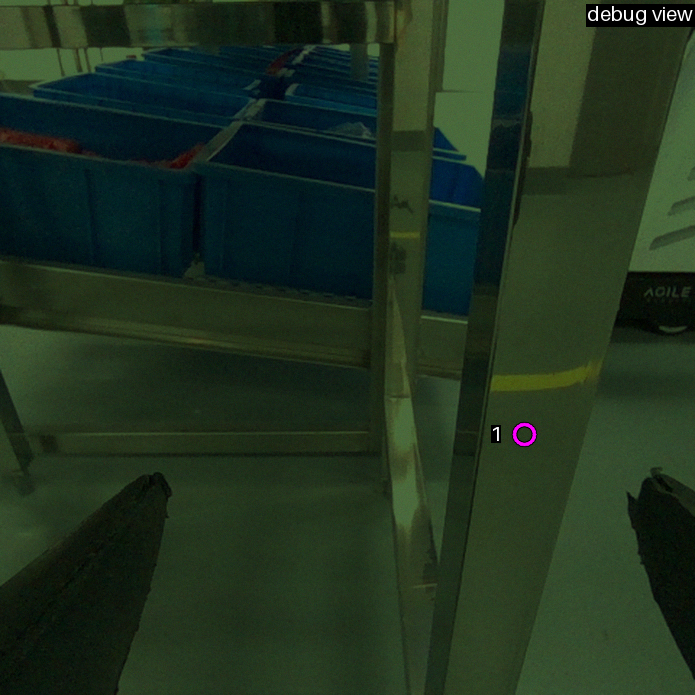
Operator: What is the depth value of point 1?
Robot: It's 8.2 inches away.
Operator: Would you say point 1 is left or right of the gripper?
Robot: Should be right.
